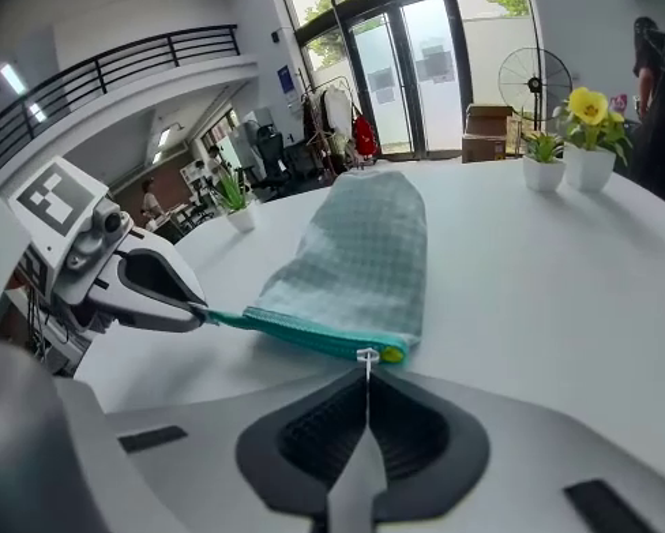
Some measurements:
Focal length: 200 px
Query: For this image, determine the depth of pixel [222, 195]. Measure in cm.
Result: about 39 cm
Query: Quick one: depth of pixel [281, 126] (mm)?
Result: about 3640 mm
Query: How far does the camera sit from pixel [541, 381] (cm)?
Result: about 7 cm
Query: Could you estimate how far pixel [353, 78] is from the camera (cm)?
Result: about 252 cm
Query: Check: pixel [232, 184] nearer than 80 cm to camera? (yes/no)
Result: yes
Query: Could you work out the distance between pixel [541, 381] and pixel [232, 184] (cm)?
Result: about 50 cm
